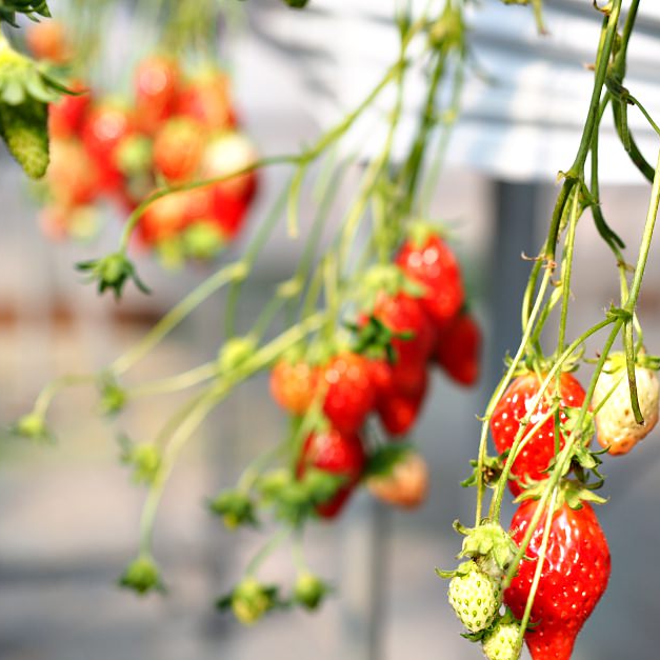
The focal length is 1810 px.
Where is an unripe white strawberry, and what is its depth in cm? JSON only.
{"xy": [621, 405], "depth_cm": 53.4}
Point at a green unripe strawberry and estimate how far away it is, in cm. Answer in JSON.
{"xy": [24, 134], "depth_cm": 52.3}
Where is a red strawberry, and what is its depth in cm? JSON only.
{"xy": [558, 579], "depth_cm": 53.1}
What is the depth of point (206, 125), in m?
1.050
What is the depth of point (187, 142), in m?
1.058
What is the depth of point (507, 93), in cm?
83.2
